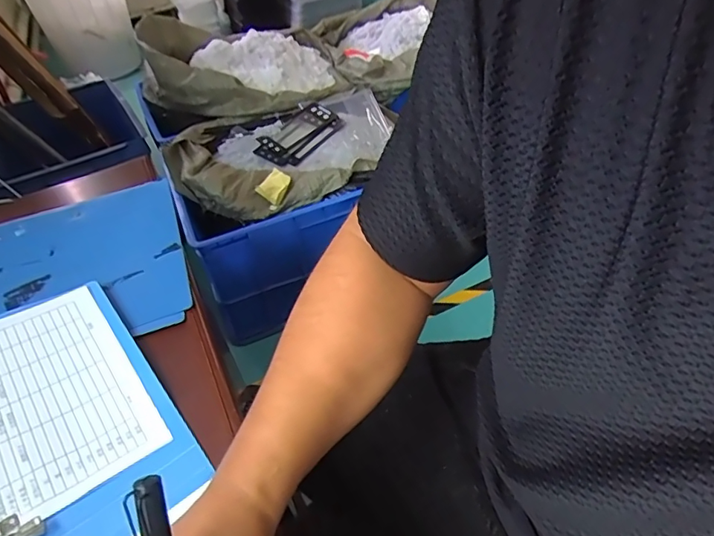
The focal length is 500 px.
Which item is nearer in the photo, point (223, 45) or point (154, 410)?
point (154, 410)

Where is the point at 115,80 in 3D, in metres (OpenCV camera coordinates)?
(-1.179, -0.918, 2.463)

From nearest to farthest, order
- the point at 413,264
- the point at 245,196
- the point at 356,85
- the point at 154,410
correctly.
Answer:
the point at 413,264
the point at 154,410
the point at 245,196
the point at 356,85

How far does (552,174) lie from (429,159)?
8.3cm

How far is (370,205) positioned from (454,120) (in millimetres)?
98

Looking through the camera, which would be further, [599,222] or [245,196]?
[245,196]

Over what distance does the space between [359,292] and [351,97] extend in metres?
1.129

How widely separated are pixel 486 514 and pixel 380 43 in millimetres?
1568

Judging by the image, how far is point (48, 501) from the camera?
362mm

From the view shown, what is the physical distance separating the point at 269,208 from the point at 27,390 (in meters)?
0.750

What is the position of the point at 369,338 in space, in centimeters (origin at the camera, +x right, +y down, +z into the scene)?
(0.9, 4.9, 35.3)

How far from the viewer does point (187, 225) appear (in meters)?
1.098

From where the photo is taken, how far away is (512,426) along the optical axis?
1.195ft

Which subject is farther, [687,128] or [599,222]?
[599,222]

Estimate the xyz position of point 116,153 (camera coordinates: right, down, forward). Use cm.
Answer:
(-61.4, -29.1, 128.6)

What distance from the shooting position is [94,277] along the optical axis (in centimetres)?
52.7

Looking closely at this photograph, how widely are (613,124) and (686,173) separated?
3.5cm

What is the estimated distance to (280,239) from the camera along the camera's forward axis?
1091mm

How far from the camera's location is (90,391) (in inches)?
16.88

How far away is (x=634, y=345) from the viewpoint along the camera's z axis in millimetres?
235

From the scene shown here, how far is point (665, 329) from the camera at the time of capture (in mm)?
225

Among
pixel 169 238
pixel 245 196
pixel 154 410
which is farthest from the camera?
pixel 245 196

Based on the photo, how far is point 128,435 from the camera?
0.400m
